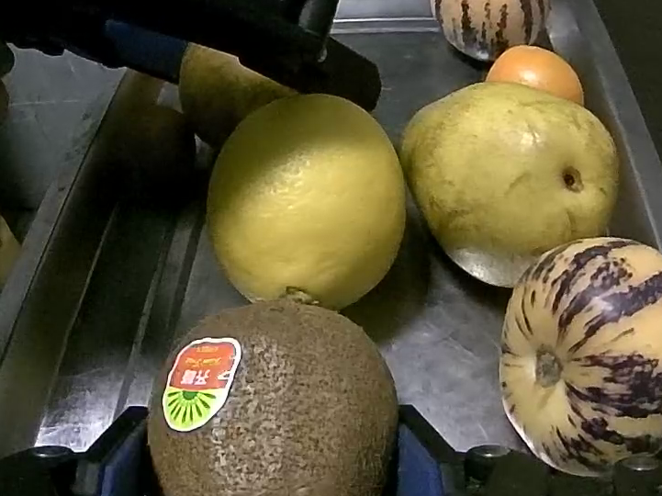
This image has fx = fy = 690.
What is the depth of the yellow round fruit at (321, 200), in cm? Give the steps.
True size ≈ 5.2 cm
Endpoints: (208, 190), (405, 208)
Size in pixels = √((405 - 208)² + (208 - 190)²) = 198 px
Distance from the camera = focal length · true size / size in pixels = 690 · 5.2 / 198 = 18.1 cm
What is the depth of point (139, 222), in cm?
23.8
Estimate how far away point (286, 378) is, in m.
0.123
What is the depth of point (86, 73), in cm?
110.0
